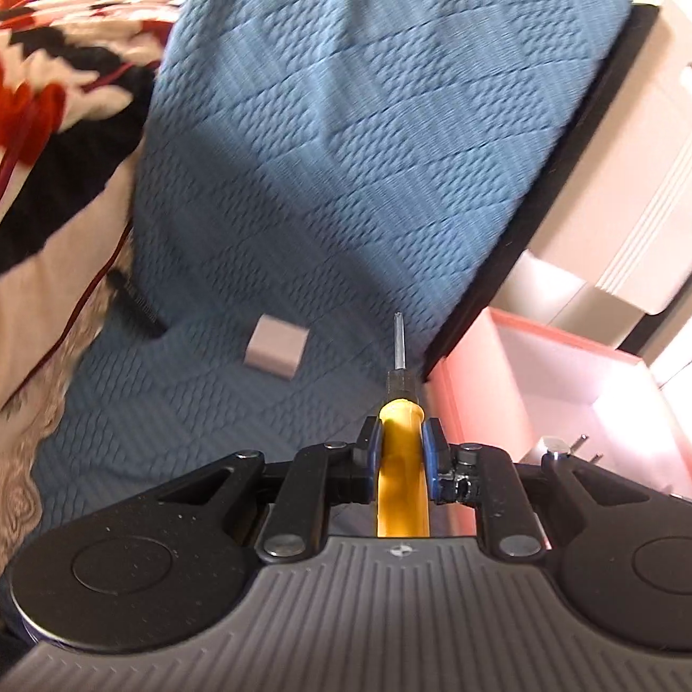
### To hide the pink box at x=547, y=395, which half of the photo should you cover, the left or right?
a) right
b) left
a

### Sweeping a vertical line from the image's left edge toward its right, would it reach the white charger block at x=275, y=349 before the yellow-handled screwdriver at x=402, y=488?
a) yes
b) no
a

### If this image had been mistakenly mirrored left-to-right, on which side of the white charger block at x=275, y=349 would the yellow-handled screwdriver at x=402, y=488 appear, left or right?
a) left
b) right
a

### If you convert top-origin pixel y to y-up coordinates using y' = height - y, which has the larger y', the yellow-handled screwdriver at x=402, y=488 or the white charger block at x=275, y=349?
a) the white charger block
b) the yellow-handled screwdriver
a

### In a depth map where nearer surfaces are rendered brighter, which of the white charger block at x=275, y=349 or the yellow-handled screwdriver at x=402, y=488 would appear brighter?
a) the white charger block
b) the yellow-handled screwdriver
b

